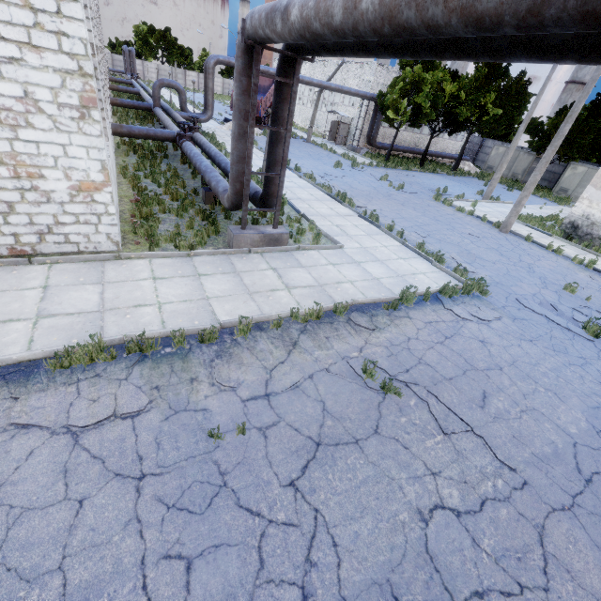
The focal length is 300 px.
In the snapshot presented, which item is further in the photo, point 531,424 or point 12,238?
point 12,238

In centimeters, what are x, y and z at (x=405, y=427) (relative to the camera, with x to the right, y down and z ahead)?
(171, 208, 491)

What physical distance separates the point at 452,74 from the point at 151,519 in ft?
123

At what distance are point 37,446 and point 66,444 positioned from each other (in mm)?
309

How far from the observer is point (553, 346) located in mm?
7754

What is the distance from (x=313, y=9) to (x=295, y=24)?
1.97 feet

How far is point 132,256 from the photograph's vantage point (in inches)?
296

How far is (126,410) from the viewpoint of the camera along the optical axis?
13.9 feet

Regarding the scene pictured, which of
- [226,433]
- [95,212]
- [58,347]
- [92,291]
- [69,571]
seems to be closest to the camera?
[69,571]

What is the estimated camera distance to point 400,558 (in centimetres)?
346

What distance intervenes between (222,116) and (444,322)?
39.9m

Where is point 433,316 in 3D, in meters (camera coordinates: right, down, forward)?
(3.49, 0.43, 7.88)

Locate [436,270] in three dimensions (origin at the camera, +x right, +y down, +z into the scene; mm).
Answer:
(4685, -1021, 10375)

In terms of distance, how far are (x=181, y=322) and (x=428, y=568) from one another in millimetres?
5292

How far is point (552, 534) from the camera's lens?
3.97 m

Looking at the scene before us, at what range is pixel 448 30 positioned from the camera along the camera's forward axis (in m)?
2.73

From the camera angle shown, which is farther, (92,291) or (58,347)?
(92,291)

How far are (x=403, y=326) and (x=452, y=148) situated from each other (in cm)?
4297

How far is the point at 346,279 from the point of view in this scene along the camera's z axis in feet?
28.6

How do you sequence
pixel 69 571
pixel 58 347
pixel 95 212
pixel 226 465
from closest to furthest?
pixel 69 571, pixel 226 465, pixel 58 347, pixel 95 212

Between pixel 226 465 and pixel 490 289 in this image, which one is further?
pixel 490 289

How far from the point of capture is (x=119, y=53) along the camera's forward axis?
64.9 m

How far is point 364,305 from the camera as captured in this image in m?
7.72
